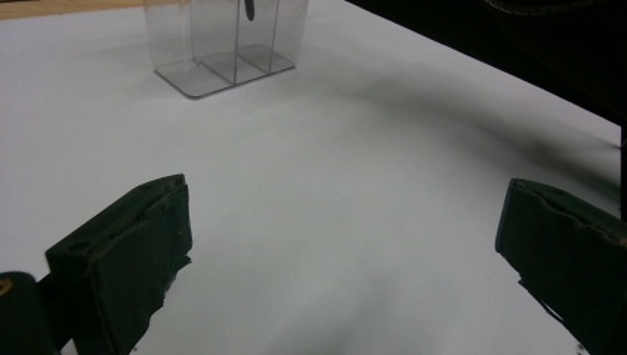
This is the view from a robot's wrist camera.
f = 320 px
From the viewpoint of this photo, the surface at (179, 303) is 6 inches away.
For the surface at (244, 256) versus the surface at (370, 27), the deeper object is the surface at (370, 27).
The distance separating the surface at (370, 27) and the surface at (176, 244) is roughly 19 inches.
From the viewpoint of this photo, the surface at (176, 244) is 3 inches away.
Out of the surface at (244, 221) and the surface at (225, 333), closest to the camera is the surface at (225, 333).
